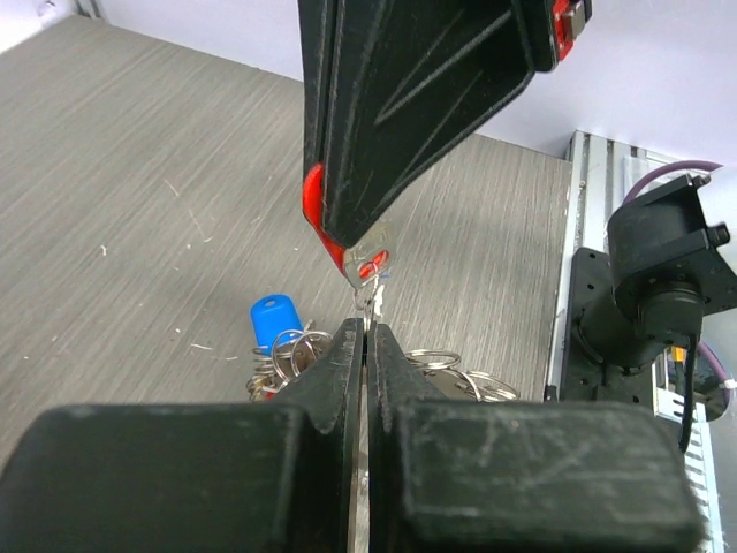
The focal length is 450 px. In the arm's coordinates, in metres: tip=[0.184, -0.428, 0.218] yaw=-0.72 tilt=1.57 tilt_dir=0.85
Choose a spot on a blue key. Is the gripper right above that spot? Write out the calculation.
Blue key: at (274, 316)
Going straight down, the gripper lands at: (339, 489)
Gap right in the image ≈ -0.037 m
Gap up in the image ≈ 0.037 m
Image right, in the arm's axes = (cos(yaw), sin(yaw)) = (cos(-0.72), sin(-0.72)) = (0.752, -0.659)
Image up, in the arm's axes = (-sin(yaw), cos(yaw)) = (0.659, 0.752)
Move = gap right * image right + gap up * image up = -0.037 * (0.752, -0.659) + 0.037 * (0.659, 0.752) = (-0.003, 0.052) m
Target = tip + move = (0.184, -0.428) + (-0.003, 0.052) = (0.181, -0.376) m
Distance to move = sqrt((-0.003)^2 + 0.052^2) = 0.052 m
Lined up (within 0.02 m)? 0.052 >= 0.02, so no
